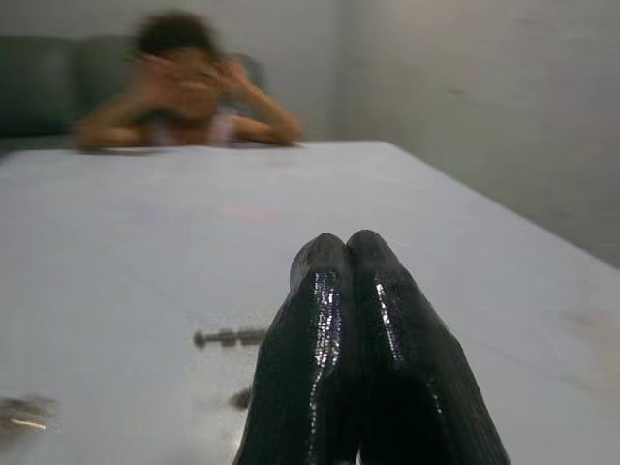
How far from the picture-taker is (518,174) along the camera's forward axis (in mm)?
853

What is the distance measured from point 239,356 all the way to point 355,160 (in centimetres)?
60.0

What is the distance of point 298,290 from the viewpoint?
2.78 inches

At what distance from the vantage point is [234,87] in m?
0.84

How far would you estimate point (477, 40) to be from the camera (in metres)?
0.94

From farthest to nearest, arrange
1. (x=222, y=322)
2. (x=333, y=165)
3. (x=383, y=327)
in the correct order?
(x=333, y=165) > (x=222, y=322) > (x=383, y=327)

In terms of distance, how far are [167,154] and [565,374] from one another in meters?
0.76

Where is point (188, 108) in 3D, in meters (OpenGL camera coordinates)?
(-0.262, 0.252, -0.845)

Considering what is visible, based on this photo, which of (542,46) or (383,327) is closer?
(383,327)

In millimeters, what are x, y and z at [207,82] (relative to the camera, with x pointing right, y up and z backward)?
(-219, 306, -840)

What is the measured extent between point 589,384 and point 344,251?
0.25 meters

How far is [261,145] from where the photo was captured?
33.95 inches

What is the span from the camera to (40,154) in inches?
32.44

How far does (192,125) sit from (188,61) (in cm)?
13.0

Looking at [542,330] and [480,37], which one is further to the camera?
[480,37]

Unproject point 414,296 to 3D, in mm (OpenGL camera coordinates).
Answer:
(18, -12, -70)

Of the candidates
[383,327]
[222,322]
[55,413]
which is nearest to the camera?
[383,327]

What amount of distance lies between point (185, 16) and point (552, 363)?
2.938 feet

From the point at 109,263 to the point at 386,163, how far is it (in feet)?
1.85

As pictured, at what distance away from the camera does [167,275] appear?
35.6 centimetres

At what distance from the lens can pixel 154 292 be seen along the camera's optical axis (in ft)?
1.09

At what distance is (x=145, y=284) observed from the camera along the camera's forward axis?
342mm

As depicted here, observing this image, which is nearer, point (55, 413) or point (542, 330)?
point (55, 413)
